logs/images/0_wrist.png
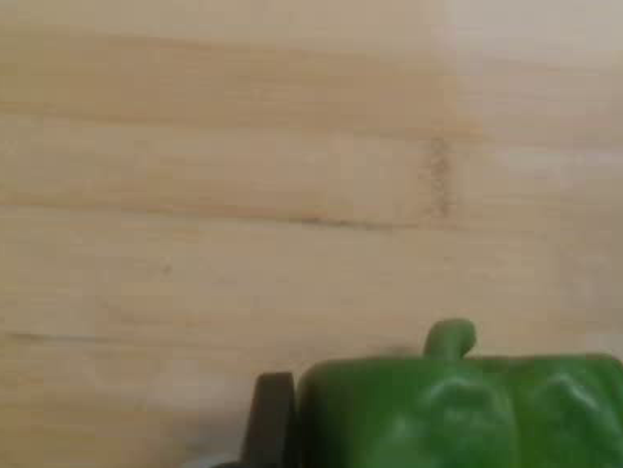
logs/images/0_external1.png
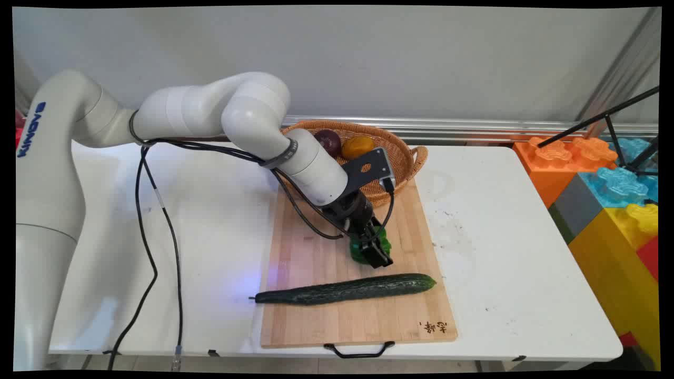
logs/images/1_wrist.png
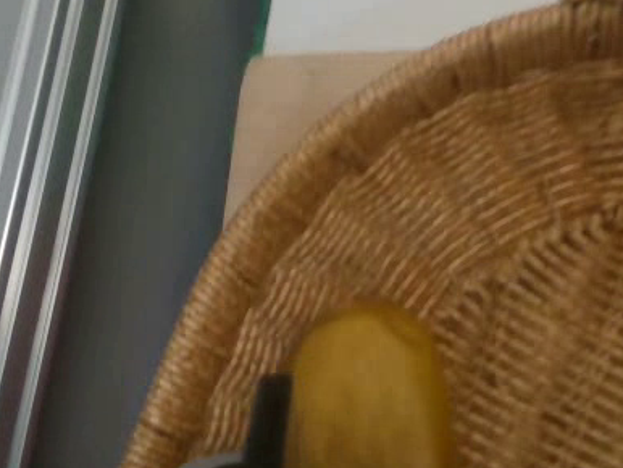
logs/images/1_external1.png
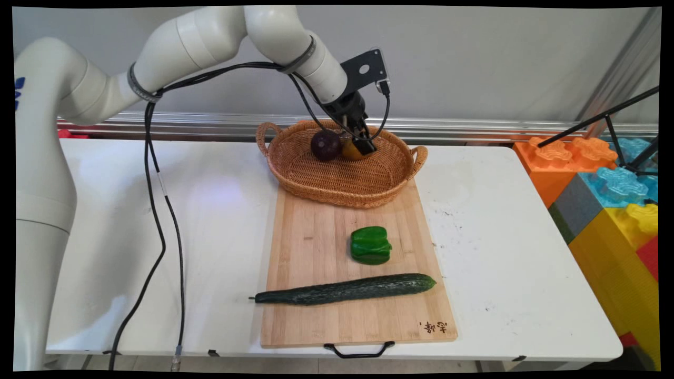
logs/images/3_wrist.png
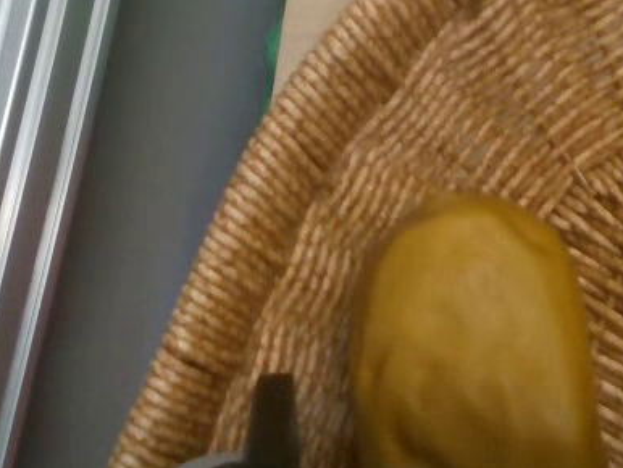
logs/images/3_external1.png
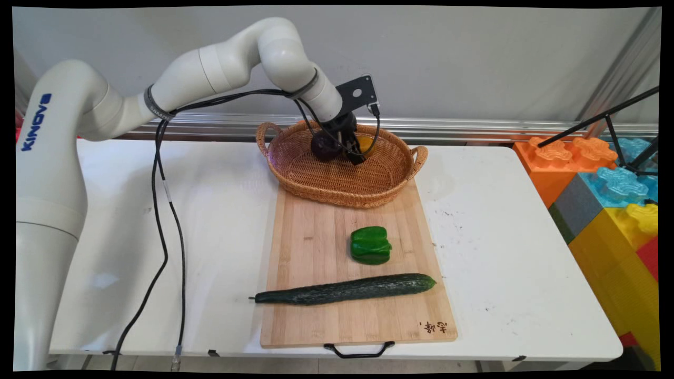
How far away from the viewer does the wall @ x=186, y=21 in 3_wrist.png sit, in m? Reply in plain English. The camera sees the wall @ x=186, y=21 in 3_wrist.png at a depth of 0.505 metres.
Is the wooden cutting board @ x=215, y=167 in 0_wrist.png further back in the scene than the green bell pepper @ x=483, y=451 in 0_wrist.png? Yep
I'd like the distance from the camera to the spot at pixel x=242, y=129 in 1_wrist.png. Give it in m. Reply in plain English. The range from the camera to the spot at pixel x=242, y=129 in 1_wrist.png is 0.381 metres.
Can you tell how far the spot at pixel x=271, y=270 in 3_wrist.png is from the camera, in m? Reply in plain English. The distance from the camera to the spot at pixel x=271, y=270 in 3_wrist.png is 0.217 metres.
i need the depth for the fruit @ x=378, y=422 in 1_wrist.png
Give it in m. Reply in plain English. The range from the camera to the fruit @ x=378, y=422 in 1_wrist.png is 0.271 metres.
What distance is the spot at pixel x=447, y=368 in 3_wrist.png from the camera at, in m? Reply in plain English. From the lens, the spot at pixel x=447, y=368 in 3_wrist.png is about 0.193 metres away.
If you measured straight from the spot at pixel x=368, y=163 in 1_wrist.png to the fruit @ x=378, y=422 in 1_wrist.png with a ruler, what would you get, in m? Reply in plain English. Measured point to point, the spot at pixel x=368, y=163 in 1_wrist.png and the fruit @ x=378, y=422 in 1_wrist.png are 0.079 metres apart.
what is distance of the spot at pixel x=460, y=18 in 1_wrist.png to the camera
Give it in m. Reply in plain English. Measured from the camera, the spot at pixel x=460, y=18 in 1_wrist.png is 0.374 metres away.
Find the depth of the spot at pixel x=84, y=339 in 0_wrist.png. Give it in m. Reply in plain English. The distance between the lens and the spot at pixel x=84, y=339 in 0_wrist.png is 0.233 metres.
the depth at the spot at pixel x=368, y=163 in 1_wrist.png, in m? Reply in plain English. Judging by eye, the spot at pixel x=368, y=163 in 1_wrist.png is 0.298 metres from the camera.
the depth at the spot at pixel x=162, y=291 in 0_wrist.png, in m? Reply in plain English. The camera is separated from the spot at pixel x=162, y=291 in 0_wrist.png by 0.237 metres.
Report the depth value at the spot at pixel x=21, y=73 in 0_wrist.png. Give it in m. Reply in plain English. The spot at pixel x=21, y=73 in 0_wrist.png appears at a camera distance of 0.252 metres.
